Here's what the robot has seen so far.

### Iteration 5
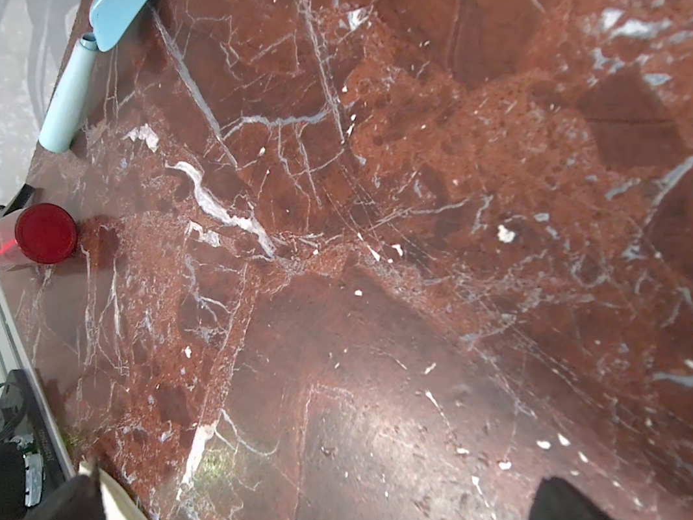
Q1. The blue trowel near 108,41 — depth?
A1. 31.9 centimetres


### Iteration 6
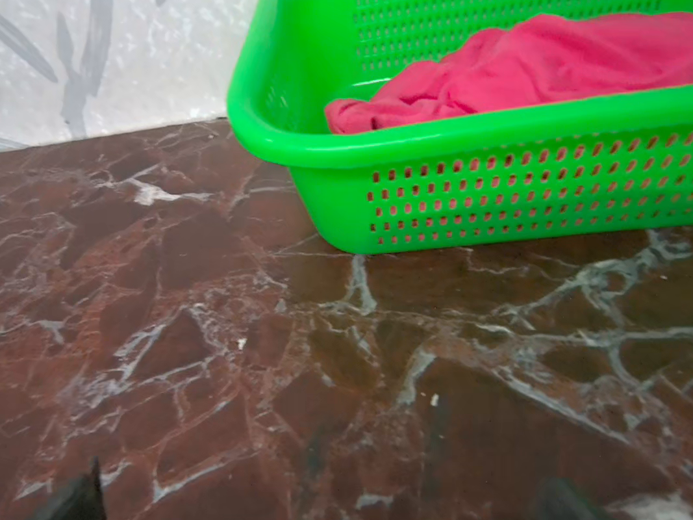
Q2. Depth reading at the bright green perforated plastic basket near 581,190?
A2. 21.8 centimetres

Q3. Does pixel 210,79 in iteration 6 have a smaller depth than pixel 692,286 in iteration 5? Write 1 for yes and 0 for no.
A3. 0

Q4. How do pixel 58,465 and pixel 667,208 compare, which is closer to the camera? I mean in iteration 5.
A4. pixel 667,208

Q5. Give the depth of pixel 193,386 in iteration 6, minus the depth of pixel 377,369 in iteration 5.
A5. 3.4 centimetres

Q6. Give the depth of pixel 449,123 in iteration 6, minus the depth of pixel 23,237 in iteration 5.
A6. -15.5 centimetres

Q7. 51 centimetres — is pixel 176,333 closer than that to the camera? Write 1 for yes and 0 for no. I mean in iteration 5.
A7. 1

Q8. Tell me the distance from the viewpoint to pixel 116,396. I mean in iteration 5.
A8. 29.9 centimetres

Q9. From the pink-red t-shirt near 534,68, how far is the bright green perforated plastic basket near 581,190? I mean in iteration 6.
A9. 9.4 centimetres

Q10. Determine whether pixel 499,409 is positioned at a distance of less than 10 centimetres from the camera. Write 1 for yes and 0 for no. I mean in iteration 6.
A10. 0

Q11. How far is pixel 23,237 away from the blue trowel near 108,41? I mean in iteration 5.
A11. 15.9 centimetres

